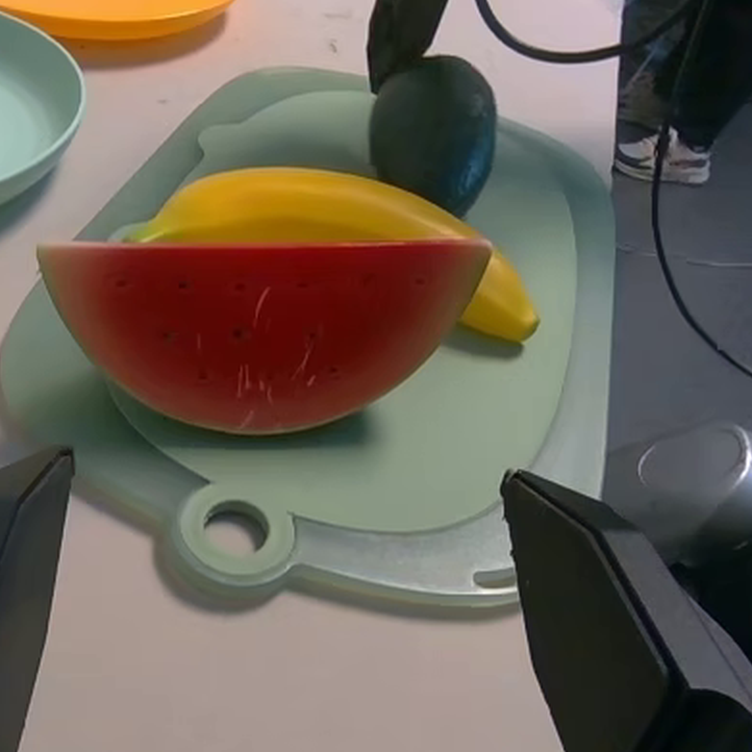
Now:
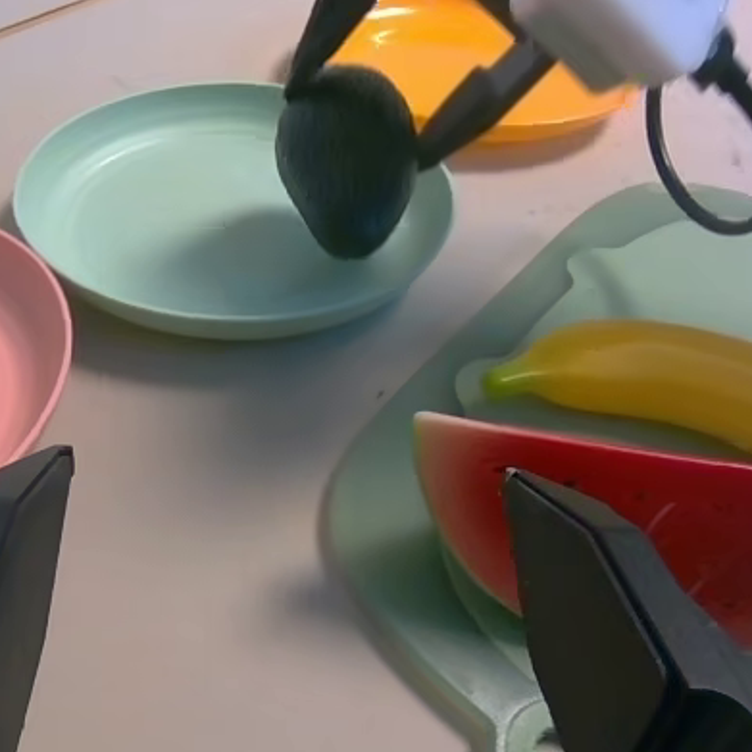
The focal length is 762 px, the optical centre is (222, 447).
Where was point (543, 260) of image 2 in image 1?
[176, 139]
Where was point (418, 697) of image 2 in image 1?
[102, 512]
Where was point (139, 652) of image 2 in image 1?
out of view
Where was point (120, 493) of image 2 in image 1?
out of view
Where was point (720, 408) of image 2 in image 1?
[325, 232]
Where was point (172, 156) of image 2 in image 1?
out of view
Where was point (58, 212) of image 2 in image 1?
out of view
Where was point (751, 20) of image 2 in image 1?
out of view
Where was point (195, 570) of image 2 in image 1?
out of view
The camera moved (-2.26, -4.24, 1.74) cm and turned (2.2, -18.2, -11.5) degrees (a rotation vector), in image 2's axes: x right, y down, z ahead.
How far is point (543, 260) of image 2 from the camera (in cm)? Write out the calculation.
In image 1: (176, 139)
Lens distortion: small
Corrected for the turn = (176, 139) rotated by (-2.2, 18.2, 11.5) degrees = (482, 181)
Disparity in y = 181 - 260 = -79 px
Pixels from centre = 181 - 447 = -266 px
Depth = (focal length * move down - pixels from centre * move ahead) / disparity = (762 * (-4.24) - (-266) * 1.74) / (-79) = (-3230.88 - (-462.84)) / (-79) = -2768.04 / (-79) = 35.0 cm
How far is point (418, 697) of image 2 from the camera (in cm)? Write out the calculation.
In image 1: (102, 512)
Lens distortion: small
Corrected for the turn = (102, 512) rotated by (-2.2, 18.2, 11.5) degrees = (331, 541)
Disparity in y = 541 - 697 = -156 px
Pixels from centre = 541 - 447 = 94 px
Depth = (focal length * move down - pixels from centre * move ahead) / disparity = (762 * (-4.24) - 94 * 1.74) / (-156) = (-3230.88 - 163.56) / (-156) = -3394.44 / (-156) = 21.8 cm
